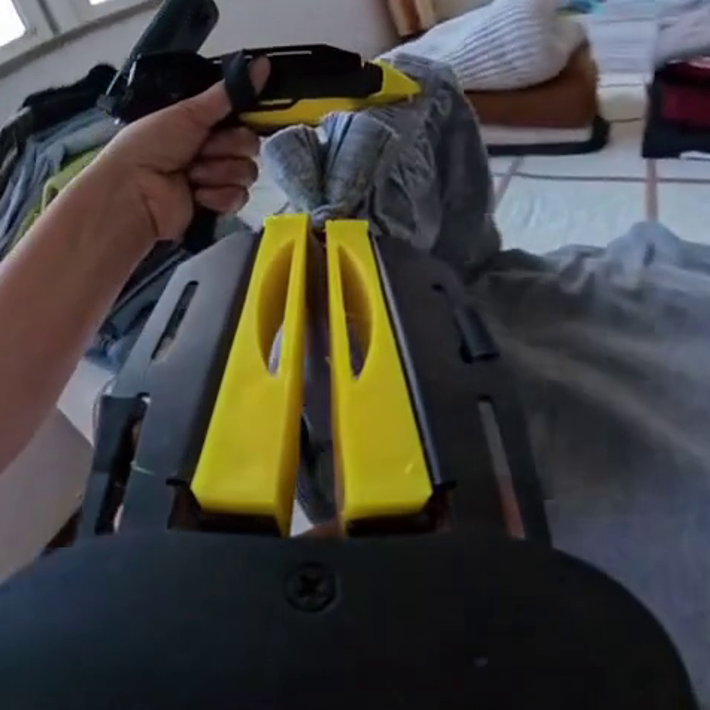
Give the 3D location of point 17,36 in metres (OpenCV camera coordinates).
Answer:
(-0.852, -0.764, 0.614)

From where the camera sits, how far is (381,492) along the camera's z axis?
66 millimetres

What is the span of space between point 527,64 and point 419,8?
138.5 cm

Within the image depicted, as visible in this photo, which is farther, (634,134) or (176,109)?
(634,134)

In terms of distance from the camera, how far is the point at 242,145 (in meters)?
0.201

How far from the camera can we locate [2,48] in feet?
1.899

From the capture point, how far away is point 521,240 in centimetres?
38.7

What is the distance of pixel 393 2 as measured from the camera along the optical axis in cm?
128.4

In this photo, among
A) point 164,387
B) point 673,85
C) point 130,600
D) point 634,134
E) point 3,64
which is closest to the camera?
point 130,600

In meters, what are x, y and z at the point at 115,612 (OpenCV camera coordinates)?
(-0.030, 0.035, 0.044)

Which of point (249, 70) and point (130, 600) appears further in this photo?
point (249, 70)

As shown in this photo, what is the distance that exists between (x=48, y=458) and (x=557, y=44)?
4.273 ft

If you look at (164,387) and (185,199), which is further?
(185,199)

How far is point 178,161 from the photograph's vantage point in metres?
0.190

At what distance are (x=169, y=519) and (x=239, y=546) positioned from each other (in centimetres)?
1.5

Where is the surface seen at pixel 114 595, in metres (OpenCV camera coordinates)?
(-0.031, 0.034, 0.046)

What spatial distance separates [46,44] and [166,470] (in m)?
1.176

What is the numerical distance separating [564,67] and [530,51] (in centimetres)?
7.0

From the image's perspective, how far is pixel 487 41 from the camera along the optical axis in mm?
393

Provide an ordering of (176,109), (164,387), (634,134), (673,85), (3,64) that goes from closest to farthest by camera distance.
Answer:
(164,387) < (176,109) < (673,85) < (634,134) < (3,64)

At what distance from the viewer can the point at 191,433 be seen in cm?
6.9

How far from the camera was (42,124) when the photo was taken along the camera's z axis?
33.4cm

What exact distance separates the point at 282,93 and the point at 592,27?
4.294 ft
